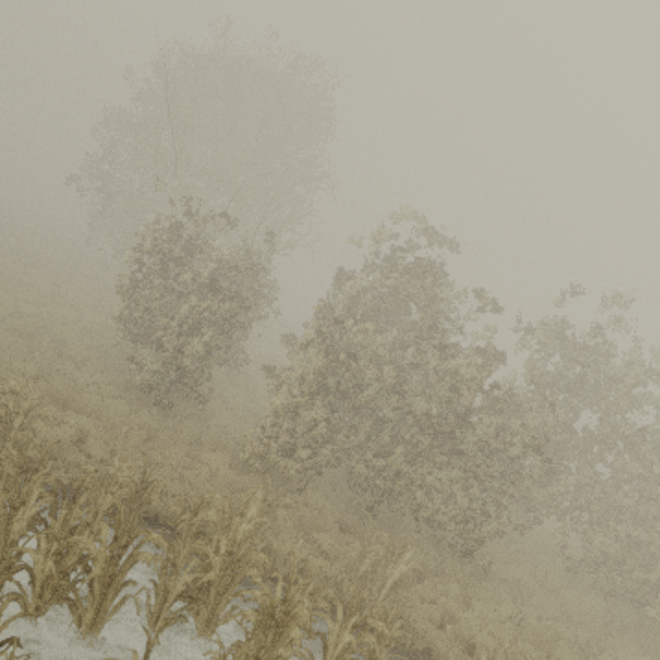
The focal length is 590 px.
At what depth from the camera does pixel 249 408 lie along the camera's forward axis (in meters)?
17.4

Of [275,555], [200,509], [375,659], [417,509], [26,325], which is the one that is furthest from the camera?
[26,325]

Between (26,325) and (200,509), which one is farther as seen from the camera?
(26,325)

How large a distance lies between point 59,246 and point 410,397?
2550cm

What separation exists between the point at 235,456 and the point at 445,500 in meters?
4.85

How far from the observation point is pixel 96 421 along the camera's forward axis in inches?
464

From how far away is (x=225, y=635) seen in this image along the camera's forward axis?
7921 mm

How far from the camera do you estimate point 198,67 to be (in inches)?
1099

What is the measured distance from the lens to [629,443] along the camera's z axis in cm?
1367

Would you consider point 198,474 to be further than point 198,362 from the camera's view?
No

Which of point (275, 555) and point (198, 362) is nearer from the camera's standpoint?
point (275, 555)

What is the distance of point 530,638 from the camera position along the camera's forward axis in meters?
10.1

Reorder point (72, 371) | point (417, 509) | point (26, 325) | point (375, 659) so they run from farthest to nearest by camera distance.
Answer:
point (26, 325)
point (72, 371)
point (417, 509)
point (375, 659)

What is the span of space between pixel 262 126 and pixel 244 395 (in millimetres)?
16642

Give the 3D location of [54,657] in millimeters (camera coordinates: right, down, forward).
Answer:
(-3184, 3792, 6582)

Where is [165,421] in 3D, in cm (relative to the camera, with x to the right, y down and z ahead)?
(-393, 222, 1393)

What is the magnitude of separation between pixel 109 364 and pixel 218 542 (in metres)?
9.62

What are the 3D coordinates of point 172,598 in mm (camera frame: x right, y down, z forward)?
(-1982, 3386, 7205)

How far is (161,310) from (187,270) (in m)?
2.09

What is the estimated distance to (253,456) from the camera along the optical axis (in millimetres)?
13094

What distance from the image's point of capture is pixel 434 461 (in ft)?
37.6

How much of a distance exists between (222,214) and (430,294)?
6.07 metres
